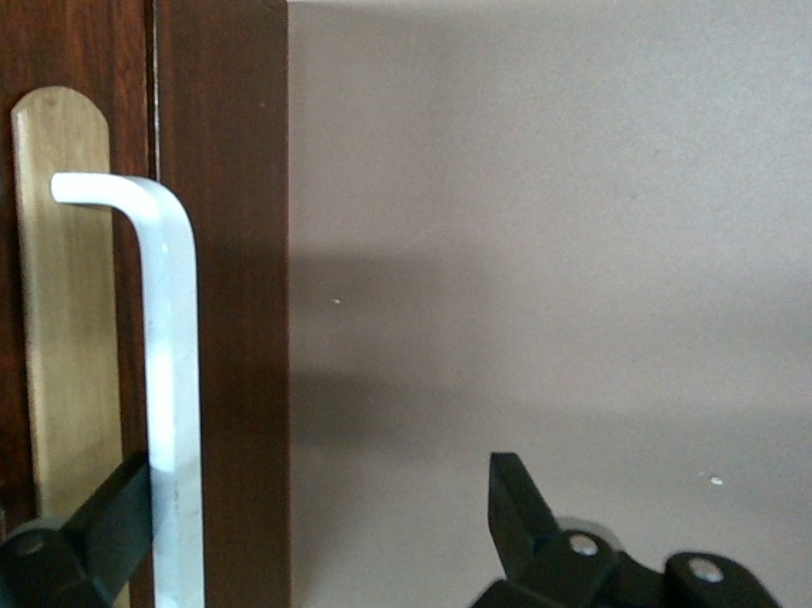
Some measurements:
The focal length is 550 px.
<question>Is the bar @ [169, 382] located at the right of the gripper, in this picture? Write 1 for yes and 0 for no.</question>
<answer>0</answer>
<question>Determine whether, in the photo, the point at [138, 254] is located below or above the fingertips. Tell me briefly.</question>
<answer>The point at [138, 254] appears above the fingertips in the photo.</answer>
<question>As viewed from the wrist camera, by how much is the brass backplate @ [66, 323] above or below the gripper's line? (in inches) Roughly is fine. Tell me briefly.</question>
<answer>About 2 in up.</answer>
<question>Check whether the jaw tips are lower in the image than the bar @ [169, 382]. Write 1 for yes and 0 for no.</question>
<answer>1.</answer>
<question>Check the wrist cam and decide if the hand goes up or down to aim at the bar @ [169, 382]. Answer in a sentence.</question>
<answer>I'd say up.</answer>
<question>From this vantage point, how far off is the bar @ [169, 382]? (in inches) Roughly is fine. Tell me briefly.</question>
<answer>Around 5 in.</answer>
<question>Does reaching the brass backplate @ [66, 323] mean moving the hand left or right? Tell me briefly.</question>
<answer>My answer: left.</answer>
